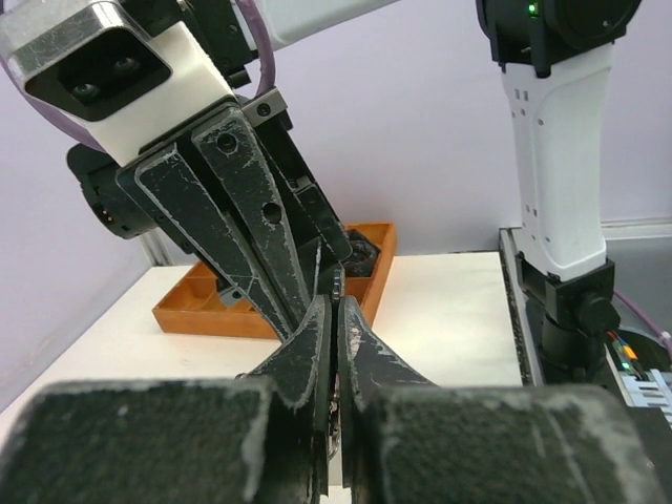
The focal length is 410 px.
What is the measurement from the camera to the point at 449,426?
1.24 inches

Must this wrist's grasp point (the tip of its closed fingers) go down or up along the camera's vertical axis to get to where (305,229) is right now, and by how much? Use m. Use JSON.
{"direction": "up", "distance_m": 0.030}

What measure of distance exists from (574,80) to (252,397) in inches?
13.14

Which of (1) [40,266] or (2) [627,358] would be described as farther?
(1) [40,266]

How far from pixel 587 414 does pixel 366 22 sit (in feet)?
2.243

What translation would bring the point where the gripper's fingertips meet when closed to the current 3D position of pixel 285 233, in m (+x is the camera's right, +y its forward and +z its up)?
(-0.021, 0.020, 0.026)

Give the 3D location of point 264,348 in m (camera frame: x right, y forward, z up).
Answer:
(-0.114, 0.593, -0.140)

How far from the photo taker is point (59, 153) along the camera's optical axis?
2.360ft

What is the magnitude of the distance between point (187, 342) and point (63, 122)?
1.693ft

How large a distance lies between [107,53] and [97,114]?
0.031m

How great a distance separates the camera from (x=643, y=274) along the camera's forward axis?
0.570m

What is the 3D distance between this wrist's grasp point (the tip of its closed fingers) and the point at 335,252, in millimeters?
73

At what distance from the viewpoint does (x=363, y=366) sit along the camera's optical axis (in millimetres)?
84

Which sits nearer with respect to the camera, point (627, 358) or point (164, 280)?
point (627, 358)

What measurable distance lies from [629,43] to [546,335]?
430 millimetres

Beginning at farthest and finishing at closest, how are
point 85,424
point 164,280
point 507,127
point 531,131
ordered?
1. point 164,280
2. point 507,127
3. point 531,131
4. point 85,424

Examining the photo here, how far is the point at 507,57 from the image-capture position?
0.312 meters

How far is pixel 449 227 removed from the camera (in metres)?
0.760

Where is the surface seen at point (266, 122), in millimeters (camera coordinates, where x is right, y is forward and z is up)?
(-34, 185, 58)

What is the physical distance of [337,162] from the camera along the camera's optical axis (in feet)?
2.414

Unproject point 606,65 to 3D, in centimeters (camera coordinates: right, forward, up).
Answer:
(18.4, 28.3, 13.0)

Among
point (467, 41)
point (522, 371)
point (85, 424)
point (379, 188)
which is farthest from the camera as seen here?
point (379, 188)

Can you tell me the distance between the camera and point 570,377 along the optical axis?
44.4 cm

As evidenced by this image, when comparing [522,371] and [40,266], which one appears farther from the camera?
[40,266]

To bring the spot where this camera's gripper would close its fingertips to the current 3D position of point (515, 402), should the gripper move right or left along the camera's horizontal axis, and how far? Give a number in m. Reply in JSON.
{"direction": "right", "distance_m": 0.016}

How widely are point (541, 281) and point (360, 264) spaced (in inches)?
10.62

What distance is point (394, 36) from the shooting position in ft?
2.023
